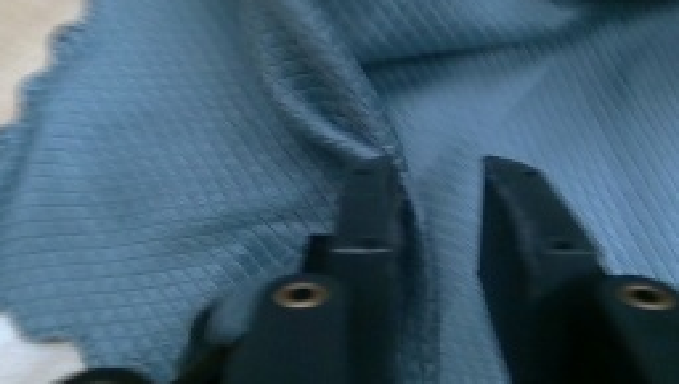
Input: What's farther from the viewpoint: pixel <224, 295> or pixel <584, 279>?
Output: Between pixel <584, 279> and pixel <224, 295>, the one that lies farther from the camera is pixel <224, 295>.
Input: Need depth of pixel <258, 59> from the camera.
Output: The depth of pixel <258, 59> is 0.115 metres.
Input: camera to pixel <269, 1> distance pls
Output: The range from the camera to pixel <269, 1> is 0.108 metres.
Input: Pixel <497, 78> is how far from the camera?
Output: The distance between the lens and pixel <497, 78> is 0.128 metres.
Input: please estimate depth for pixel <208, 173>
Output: The camera is separated from pixel <208, 173> by 0.107 metres.
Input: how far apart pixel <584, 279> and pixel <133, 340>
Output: The distance from pixel <584, 279> to pixel <133, 340> is 0.071 metres.
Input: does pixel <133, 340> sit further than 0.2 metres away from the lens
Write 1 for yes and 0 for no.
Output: 0
